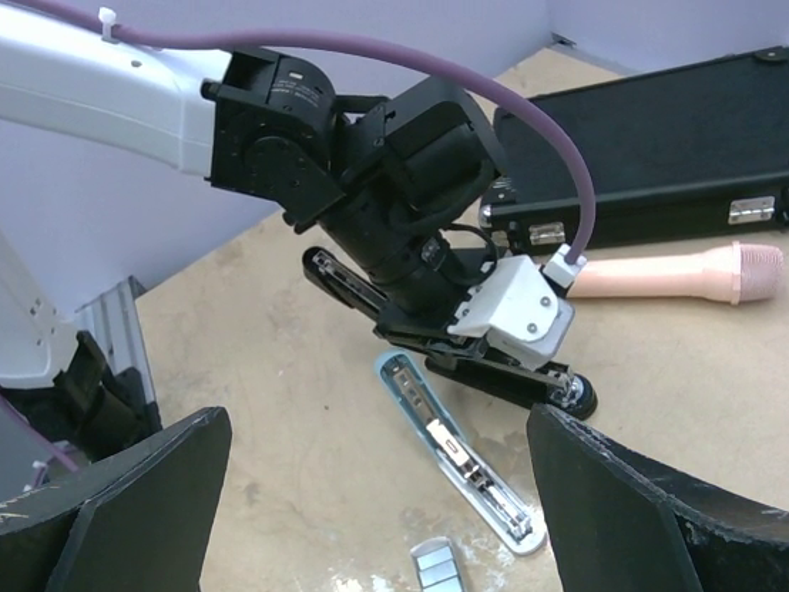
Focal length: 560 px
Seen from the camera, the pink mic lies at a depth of 43.0 cm.
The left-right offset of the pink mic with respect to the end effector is 27.6 cm to the right.
